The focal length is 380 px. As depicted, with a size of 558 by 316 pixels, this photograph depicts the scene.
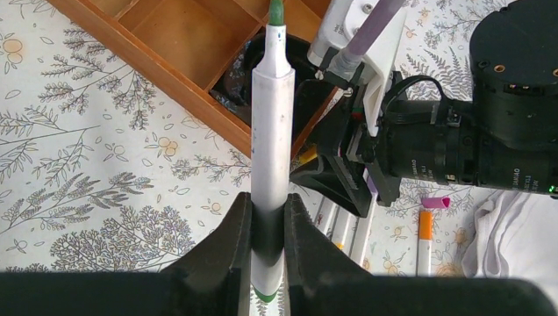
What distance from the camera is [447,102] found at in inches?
9.81

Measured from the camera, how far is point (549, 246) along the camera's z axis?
0.45 m

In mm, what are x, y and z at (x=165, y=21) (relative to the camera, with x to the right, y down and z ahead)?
(-103, -123, 335)

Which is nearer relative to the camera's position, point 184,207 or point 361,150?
point 361,150

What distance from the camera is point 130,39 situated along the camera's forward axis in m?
0.28

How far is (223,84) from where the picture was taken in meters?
0.30

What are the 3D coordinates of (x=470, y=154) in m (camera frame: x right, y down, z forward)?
(0.118, -0.002, 0.234)

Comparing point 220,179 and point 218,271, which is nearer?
point 218,271

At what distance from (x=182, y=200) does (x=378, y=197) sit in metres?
0.16

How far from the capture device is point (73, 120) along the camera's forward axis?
29.9 centimetres

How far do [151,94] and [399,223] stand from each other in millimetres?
284

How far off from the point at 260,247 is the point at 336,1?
5.89 inches

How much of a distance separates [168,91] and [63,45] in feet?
0.30

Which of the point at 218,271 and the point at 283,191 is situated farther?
the point at 283,191

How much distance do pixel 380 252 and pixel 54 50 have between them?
354mm

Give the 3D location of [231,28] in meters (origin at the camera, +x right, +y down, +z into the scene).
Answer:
(-0.045, -0.121, 0.350)

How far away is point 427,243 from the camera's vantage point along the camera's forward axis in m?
0.41

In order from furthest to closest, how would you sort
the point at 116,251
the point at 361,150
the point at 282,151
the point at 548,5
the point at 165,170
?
the point at 165,170 > the point at 116,251 > the point at 361,150 > the point at 548,5 > the point at 282,151

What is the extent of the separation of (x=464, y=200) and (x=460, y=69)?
164mm

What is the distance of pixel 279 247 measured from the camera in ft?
0.41

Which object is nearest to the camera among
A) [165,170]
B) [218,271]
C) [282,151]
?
[218,271]

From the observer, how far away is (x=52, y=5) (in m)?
0.30

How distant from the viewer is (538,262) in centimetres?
44.9
